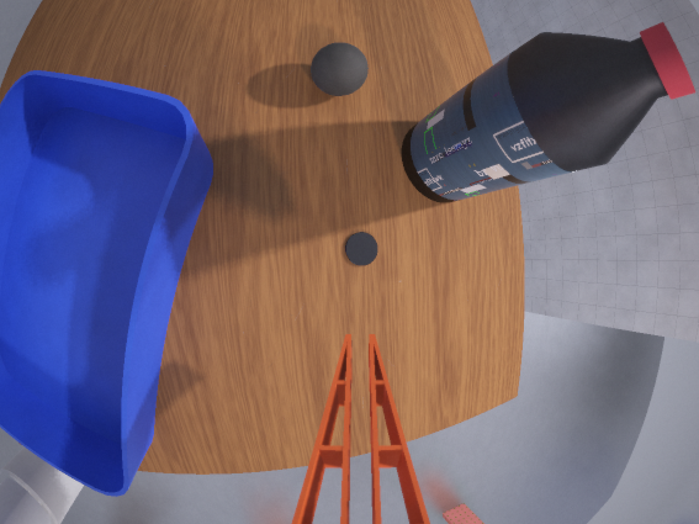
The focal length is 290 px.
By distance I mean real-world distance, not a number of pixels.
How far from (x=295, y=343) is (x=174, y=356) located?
0.279 feet

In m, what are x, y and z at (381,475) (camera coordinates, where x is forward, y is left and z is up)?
(0.905, -0.117, -0.832)

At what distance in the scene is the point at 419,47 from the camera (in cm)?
20.7

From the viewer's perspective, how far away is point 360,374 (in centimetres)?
19.8

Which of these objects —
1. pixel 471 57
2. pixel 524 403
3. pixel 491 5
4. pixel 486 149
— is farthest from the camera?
pixel 524 403

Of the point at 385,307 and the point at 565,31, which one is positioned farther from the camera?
the point at 565,31

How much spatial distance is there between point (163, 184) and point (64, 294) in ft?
0.369

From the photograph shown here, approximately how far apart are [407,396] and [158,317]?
0.186m

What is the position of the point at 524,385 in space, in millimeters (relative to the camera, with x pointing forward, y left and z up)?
(1102, -821, -590)

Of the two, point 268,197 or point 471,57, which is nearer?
point 268,197

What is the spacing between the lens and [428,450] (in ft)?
3.147

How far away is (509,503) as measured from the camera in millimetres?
1177

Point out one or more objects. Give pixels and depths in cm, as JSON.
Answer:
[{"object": "bin", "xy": [78, 266], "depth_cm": 13.7}, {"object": "bottle", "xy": [543, 112], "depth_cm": 8.6}, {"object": "ball", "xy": [339, 69], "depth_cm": 15.2}, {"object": "coin", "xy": [361, 248], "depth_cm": 19.4}]

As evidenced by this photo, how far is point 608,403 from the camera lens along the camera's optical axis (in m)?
1.494

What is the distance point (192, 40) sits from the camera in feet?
0.506

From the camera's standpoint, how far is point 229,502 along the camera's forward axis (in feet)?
2.440

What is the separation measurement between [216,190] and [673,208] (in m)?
0.613

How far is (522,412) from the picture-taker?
1.112m
